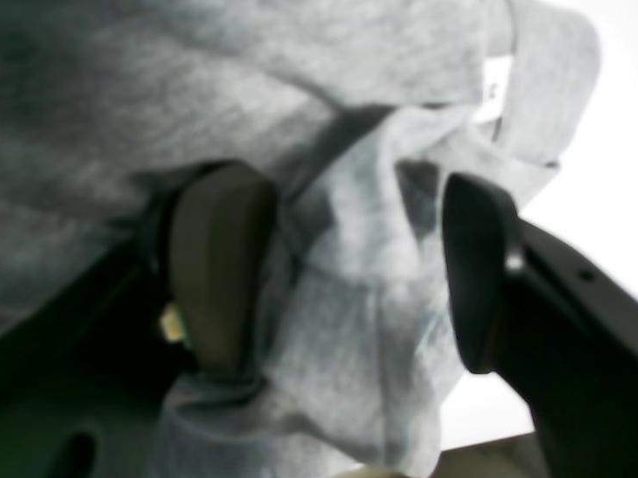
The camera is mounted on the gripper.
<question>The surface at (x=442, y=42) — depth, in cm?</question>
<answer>9.7 centimeters</answer>
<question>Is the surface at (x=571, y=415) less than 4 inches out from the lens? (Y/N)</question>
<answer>Y</answer>
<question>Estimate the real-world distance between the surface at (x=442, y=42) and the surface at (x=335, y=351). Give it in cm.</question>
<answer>7.0 centimeters</answer>
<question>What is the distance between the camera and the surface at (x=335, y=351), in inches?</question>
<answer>4.1 inches</answer>
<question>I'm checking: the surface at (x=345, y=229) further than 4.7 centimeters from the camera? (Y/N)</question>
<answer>Y</answer>
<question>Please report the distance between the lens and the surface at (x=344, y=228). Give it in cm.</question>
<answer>10.2 centimeters</answer>
